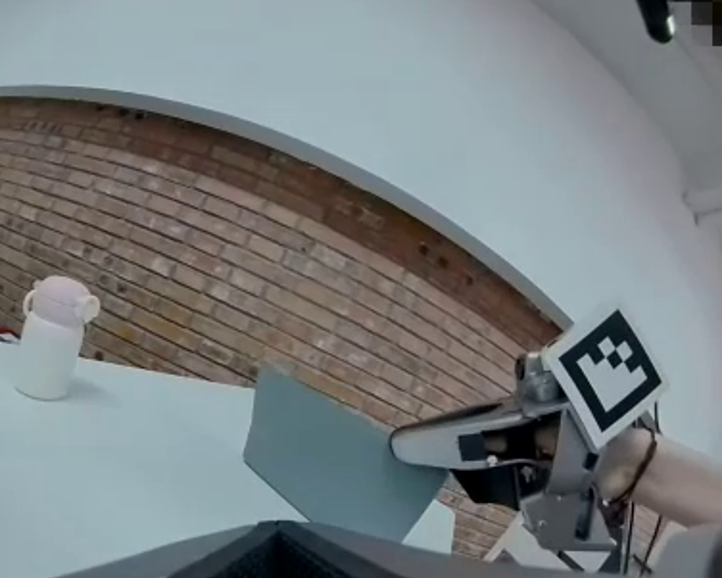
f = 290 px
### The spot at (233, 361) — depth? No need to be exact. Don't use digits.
seventy-eight centimetres

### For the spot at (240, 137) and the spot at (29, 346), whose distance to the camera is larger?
the spot at (240, 137)

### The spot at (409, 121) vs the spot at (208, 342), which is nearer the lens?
the spot at (208, 342)

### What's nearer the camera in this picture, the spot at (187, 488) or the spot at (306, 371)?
the spot at (187, 488)

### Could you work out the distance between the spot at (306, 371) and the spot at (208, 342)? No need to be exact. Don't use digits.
thirty-one centimetres

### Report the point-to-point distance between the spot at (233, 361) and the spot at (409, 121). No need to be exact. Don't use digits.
ninety centimetres

